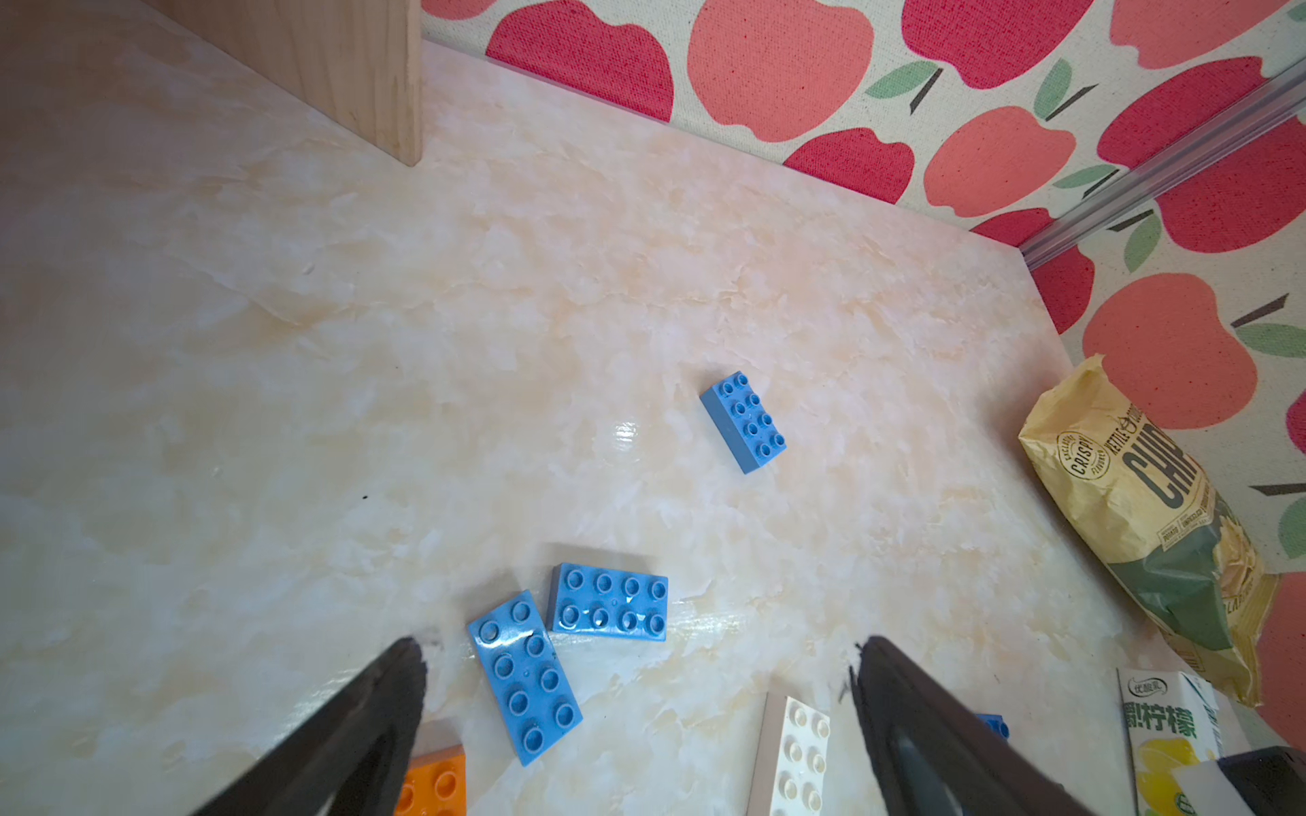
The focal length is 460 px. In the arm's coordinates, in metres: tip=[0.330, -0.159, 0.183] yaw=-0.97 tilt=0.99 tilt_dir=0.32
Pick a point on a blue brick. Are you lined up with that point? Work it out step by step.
Blue brick: pixel (514, 647)
Spot straight below the gripper: (522, 648)
Gap right in the picture ≈ -0.004 m
Gap up in the picture ≈ 0.001 m
Picture right, in the arm's axes = (cos(yaw), sin(yaw)) = (cos(-0.97), sin(-0.97)) = (0.565, -0.825)
Picture up, in the arm's axes = (-sin(yaw), cos(yaw)) = (0.825, 0.565)
Move = gap right × picture right + gap up × picture up = -0.004 × (0.565, -0.825) + 0.001 × (0.825, 0.565) = (-0.001, 0.004) m
New position = tip + move = (0.330, -0.159) + (-0.001, 0.004) = (0.329, -0.155) m
Length of the move = √((-0.001)² + 0.004²) = 0.004 m
Lined up (within 0.02 m)? 0.004 < 0.02, so yes
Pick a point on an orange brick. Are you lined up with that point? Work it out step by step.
Orange brick: pixel (446, 774)
Spot straight below the gripper: (522, 648)
Gap right in the picture ≈ -0.027 m
Gap up in the picture ≈ -0.045 m
Picture right, in the arm's axes = (cos(yaw), sin(yaw)) = (cos(-0.97), sin(-0.97)) = (0.565, -0.825)
Picture up, in the arm's axes = (-sin(yaw), cos(yaw)) = (0.825, 0.565)
Move = gap right × picture right + gap up × picture up = -0.027 × (0.565, -0.825) + (-0.045) × (0.825, 0.565) = (-0.052, -0.003) m
New position = tip + move = (0.330, -0.159) + (-0.052, -0.003) = (0.278, -0.162) m
Length of the move = √((-0.052)² + (-0.003)²) = 0.052 m
Lined up (within 0.02 m)? 0.052 ≥ 0.02, so no
